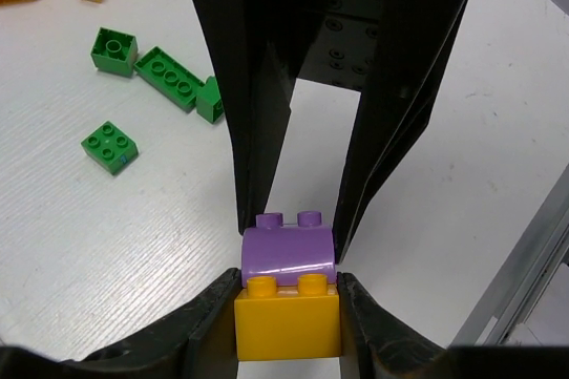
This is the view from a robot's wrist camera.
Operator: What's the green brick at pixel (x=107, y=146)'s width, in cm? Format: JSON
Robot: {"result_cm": 3.6}
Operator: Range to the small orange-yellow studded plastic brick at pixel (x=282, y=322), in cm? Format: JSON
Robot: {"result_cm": 12.3}
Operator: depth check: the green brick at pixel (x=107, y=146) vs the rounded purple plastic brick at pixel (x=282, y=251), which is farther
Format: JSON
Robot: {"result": "green brick"}
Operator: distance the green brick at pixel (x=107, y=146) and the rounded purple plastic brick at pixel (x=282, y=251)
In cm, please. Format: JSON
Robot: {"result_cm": 27.9}
